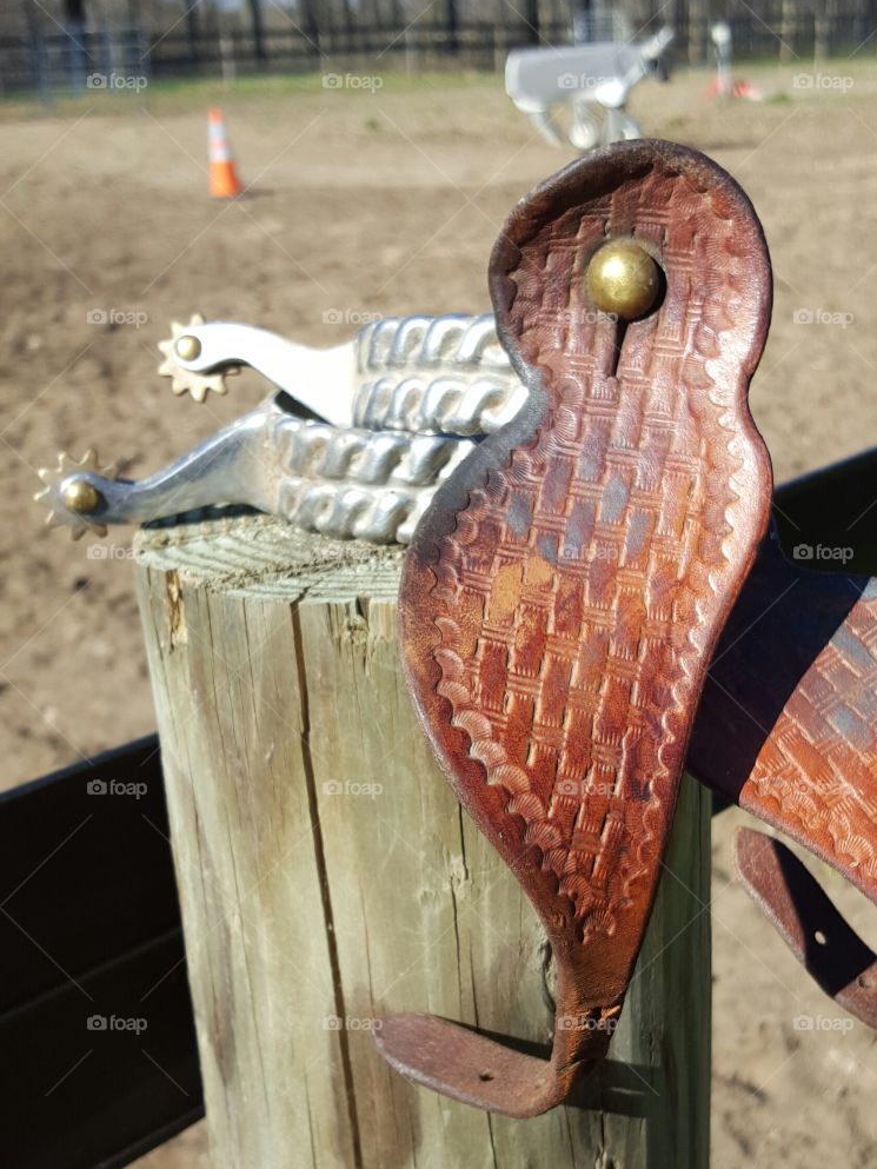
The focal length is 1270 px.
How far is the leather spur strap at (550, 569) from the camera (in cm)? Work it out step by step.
Endpoints: (697, 152), (427, 1090)
Actual size ≈ 20.9 cm
Apparent size = √((697 - 427)² + (1090 - 152)²) = 976 px
Depth = focal length · actual size / apparent size = 1270 · 20.9 / 976 = 27.2 cm
